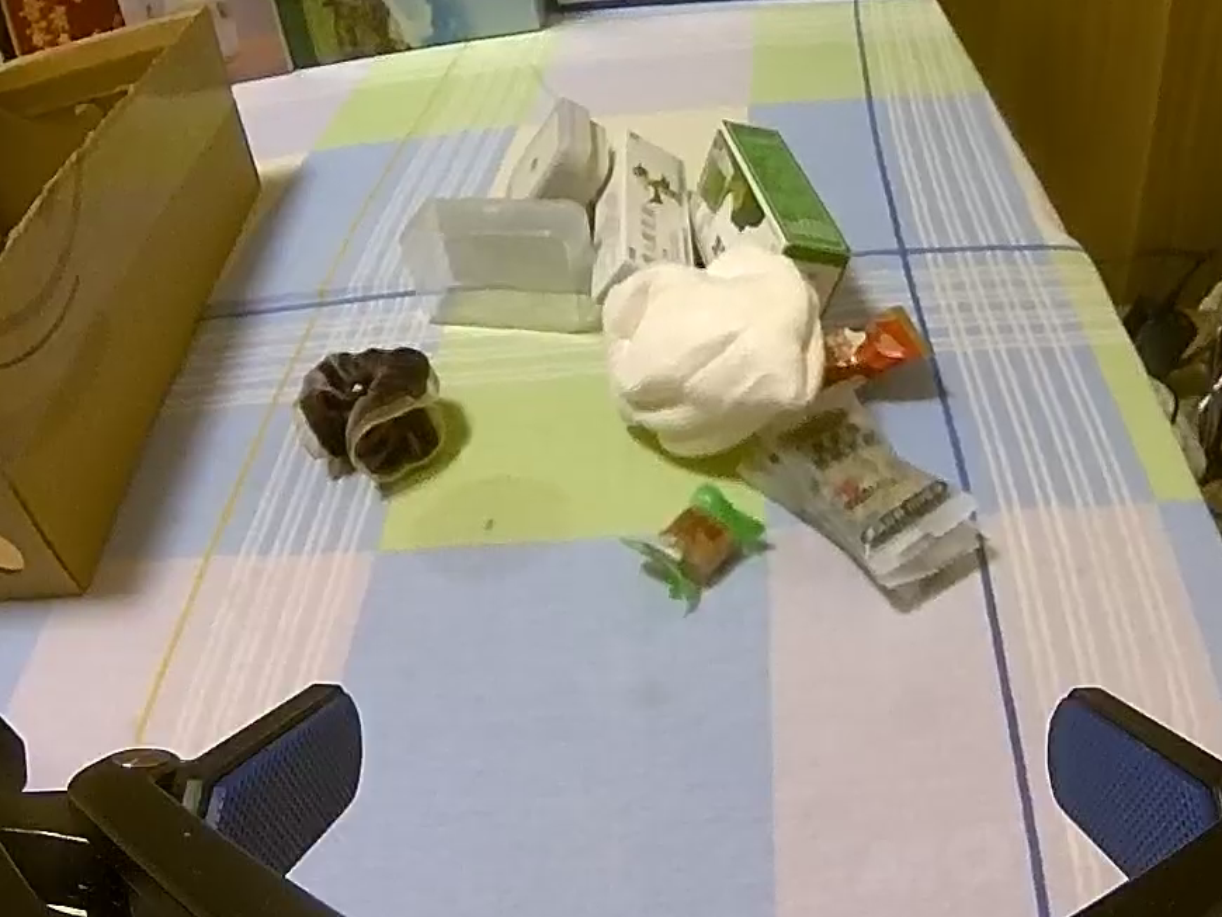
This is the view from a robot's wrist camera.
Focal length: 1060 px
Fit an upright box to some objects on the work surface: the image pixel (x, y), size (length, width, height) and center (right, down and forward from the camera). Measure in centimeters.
clear plastic snack packet: [833, 468]; [8.2, 4.3, 2.6]; [8.7, 1.5, 36.0] cm

